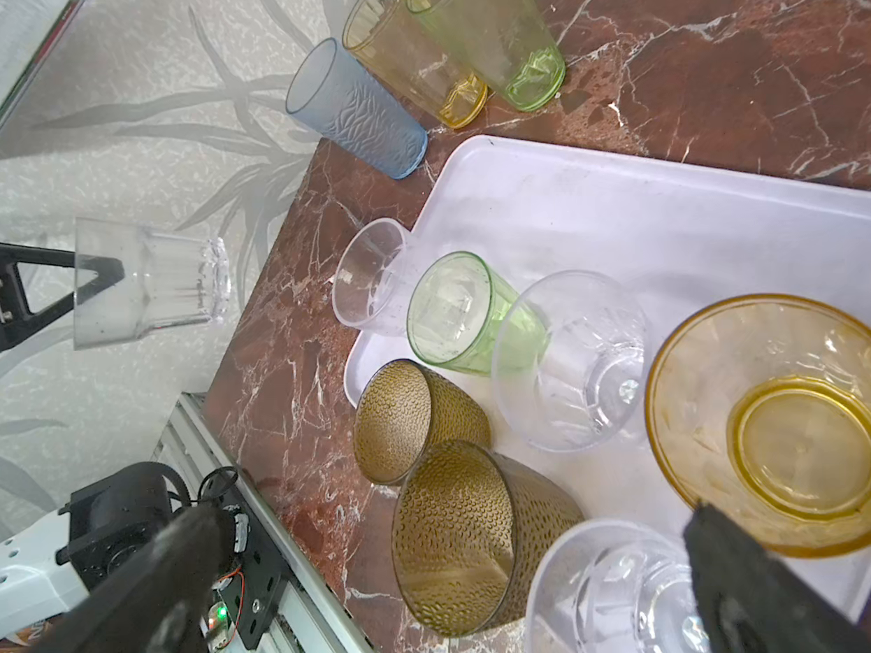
- side offset from the fingertips to the tray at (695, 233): Right: 6.1 in.
- forward distance from the fingertips along the gripper's axis to the tray: 8.4 in.
